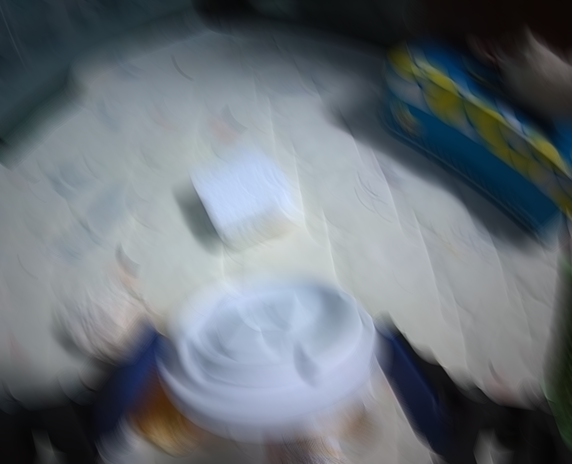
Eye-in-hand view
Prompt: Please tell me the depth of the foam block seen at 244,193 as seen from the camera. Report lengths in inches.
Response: Roughly 8.2 inches.

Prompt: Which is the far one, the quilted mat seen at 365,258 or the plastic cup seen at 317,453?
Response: The quilted mat.

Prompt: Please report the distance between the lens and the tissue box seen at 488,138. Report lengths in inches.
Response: Roughly 8.0 inches.

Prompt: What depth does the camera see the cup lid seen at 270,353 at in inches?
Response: Roughly 3.4 inches.

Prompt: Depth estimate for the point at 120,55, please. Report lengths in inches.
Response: Roughly 15.3 inches.

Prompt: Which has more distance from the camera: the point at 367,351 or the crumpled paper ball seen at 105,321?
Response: The crumpled paper ball seen at 105,321.

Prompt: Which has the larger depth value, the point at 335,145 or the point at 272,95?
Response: The point at 272,95.

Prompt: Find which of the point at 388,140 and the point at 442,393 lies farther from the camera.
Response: The point at 388,140.

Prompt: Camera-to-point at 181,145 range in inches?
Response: Roughly 10.9 inches.

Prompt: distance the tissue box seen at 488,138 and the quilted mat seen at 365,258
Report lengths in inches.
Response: Roughly 6.2 inches.

